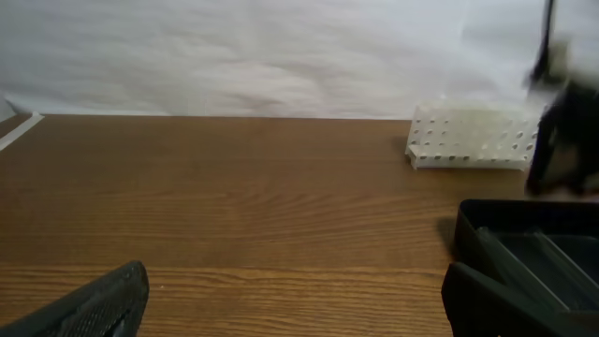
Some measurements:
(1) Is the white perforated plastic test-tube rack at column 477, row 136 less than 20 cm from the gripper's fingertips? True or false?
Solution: False
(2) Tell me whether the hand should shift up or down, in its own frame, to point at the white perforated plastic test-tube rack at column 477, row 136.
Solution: Down
